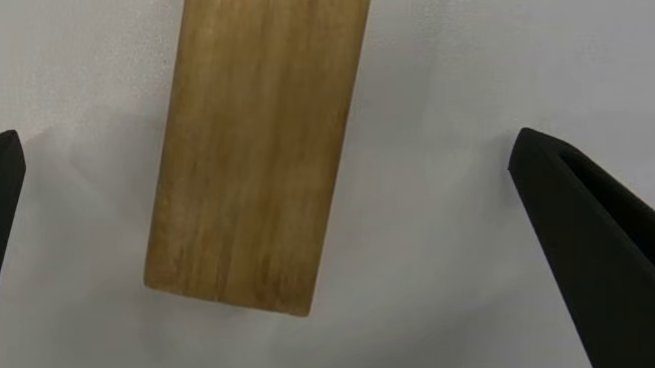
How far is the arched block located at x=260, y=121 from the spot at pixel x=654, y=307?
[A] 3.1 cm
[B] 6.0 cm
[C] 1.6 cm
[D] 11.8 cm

B

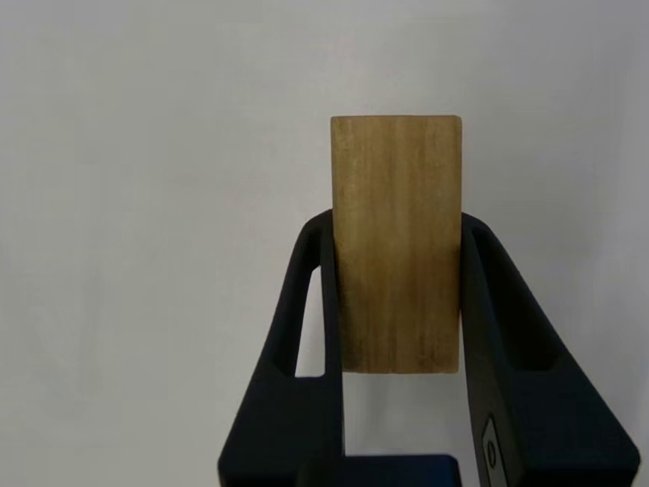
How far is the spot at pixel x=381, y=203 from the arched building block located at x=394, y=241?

0.9 cm

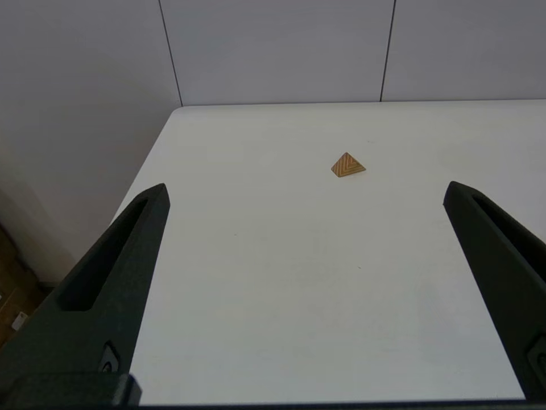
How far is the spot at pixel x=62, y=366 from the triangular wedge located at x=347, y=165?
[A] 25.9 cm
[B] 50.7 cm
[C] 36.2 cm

B

